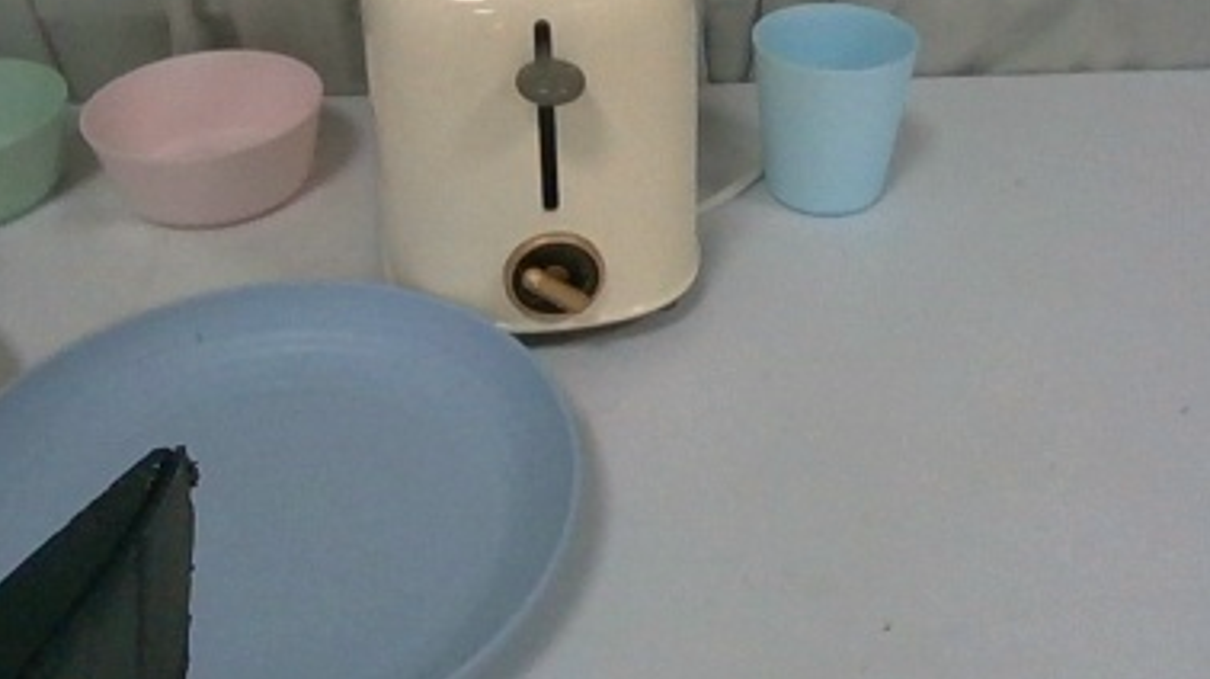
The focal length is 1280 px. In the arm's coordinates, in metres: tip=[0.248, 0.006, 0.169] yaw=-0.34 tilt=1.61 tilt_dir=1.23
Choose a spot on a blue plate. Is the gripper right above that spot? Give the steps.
Blue plate: pixel (382, 443)
Spot straight below the gripper: below the picture
Offset right in the picture ≈ -0.083 m
Offset up in the picture ≈ 0.297 m
Picture right, in the arm's axes = (cos(yaw), sin(yaw)) = (cos(-0.34), sin(-0.34)) = (0.943, -0.333)
Picture up, in the arm's axes = (-sin(yaw), cos(yaw)) = (0.333, 0.943)
Move = offset right × picture right + offset up × picture up = -0.083 × (0.943, -0.333) + 0.297 × (0.333, 0.943) = (0.021, 0.308) m
New position = tip + move = (0.248, 0.006) + (0.021, 0.308) = (0.269, 0.314) m
Length of the move = √(0.021² + 0.308²) = 0.309 m
Lined up (within 0.02 m)? 0.309 ≥ 0.02, so no
